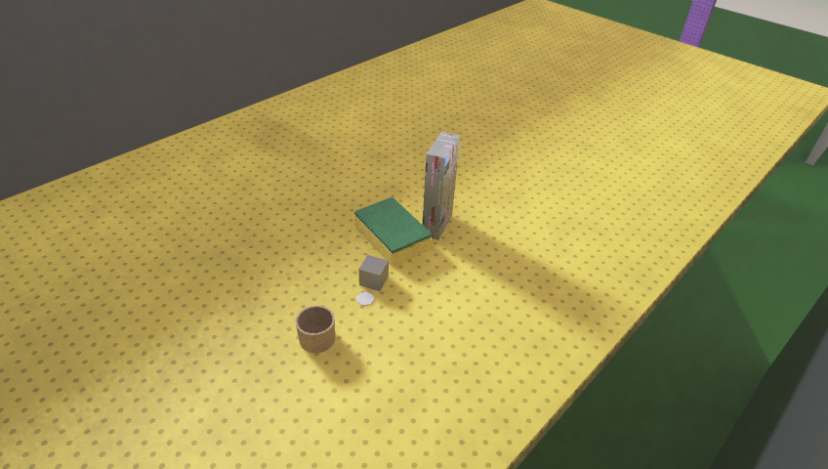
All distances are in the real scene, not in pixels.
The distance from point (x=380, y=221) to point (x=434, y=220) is 8.2 centimeters.
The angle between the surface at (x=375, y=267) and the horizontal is 0°.
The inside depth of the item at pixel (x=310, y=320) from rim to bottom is 3.2 centimeters.
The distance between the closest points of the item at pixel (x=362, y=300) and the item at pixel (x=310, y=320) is 5.6 centimeters.
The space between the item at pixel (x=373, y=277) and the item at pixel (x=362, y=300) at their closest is 0.9 centimeters.
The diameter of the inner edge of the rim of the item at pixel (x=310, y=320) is 4.3 centimeters.
